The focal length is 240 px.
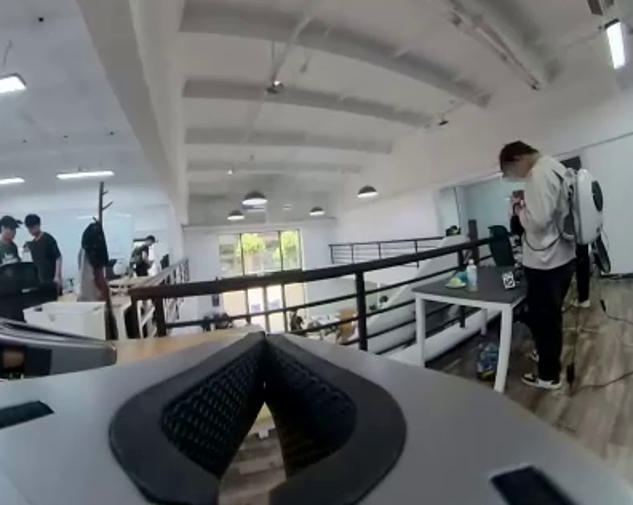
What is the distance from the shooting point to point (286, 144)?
15.414ft

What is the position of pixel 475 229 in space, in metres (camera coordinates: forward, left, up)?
(4.901, -3.447, 0.400)

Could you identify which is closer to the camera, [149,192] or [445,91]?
[445,91]

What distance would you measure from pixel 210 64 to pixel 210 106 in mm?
914

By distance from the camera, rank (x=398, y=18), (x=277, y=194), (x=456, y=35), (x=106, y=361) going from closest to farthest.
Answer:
(x=106, y=361) → (x=398, y=18) → (x=456, y=35) → (x=277, y=194)

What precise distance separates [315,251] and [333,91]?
11.908ft

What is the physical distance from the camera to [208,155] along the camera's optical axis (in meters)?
4.59

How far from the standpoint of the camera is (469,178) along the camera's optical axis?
15.104 feet

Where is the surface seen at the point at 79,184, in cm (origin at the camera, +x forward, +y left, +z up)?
(335.7, 489.6, 126.7)

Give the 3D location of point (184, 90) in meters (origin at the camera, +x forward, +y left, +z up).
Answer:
(2.552, 1.797, 2.276)

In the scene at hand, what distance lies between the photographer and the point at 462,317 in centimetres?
251.0

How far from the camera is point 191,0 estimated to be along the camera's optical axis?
130.0 cm

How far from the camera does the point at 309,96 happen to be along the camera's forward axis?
3.51 m

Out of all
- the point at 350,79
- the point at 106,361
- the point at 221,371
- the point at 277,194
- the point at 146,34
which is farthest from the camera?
the point at 277,194

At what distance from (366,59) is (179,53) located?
7.847 feet

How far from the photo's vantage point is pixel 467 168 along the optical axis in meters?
4.58

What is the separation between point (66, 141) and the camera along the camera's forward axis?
263.1cm

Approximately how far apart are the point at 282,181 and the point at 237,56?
3676 millimetres

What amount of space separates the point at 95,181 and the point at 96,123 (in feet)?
4.82

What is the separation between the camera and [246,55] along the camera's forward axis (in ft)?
7.52

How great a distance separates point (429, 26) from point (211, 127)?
3.86 meters

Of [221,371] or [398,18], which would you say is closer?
[221,371]

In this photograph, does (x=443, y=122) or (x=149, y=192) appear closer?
(x=443, y=122)
